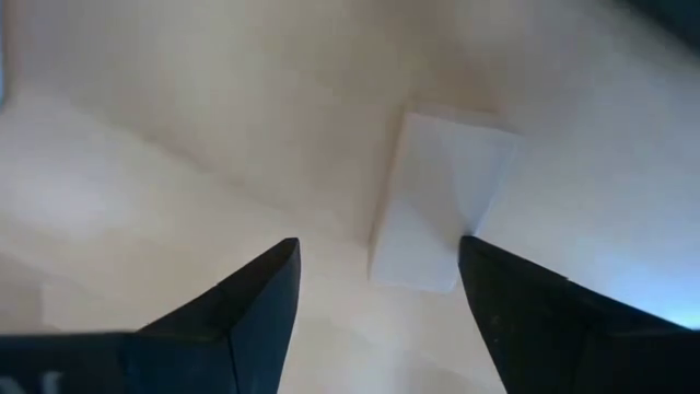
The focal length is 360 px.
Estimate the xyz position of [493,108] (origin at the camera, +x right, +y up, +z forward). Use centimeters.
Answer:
(4.1, 2.5, 10.1)

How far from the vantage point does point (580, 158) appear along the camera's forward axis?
0.10m

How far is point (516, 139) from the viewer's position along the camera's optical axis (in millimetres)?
105

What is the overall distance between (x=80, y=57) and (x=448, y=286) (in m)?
0.15

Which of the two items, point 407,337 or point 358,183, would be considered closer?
point 358,183

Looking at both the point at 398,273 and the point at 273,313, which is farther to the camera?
the point at 398,273

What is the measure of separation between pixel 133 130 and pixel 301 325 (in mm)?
106

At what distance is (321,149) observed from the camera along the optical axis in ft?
0.38

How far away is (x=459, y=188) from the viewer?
11.6cm

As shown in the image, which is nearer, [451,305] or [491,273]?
[491,273]

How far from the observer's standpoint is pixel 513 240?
12.3 cm

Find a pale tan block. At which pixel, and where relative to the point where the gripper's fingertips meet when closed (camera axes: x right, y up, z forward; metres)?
(439, 208), offset (0.020, 0.015, 0.012)

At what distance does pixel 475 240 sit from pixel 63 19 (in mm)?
136

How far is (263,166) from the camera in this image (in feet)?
0.40

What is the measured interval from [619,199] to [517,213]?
2.9 centimetres

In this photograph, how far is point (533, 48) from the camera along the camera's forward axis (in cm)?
9.2

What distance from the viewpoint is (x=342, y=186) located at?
0.398 ft

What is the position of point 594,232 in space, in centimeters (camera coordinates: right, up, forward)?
(8.1, -1.2, 11.7)
